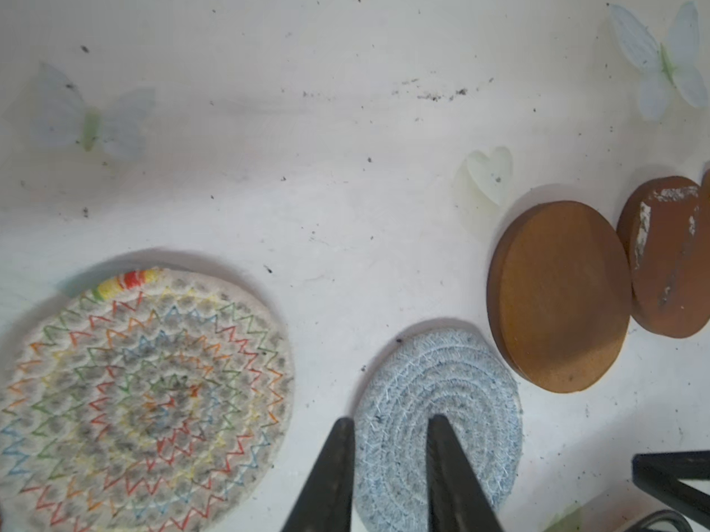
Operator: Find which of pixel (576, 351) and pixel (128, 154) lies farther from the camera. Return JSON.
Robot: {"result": "pixel (576, 351)"}
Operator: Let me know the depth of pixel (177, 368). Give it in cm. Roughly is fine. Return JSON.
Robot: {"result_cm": 17}
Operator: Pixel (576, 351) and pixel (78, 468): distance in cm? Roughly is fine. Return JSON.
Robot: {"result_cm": 25}
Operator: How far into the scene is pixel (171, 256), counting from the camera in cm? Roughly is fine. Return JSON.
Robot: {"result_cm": 17}
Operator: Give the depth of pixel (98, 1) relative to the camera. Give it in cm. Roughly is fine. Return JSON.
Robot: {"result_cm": 16}
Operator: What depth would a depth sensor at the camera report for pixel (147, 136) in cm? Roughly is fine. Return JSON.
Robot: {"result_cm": 17}
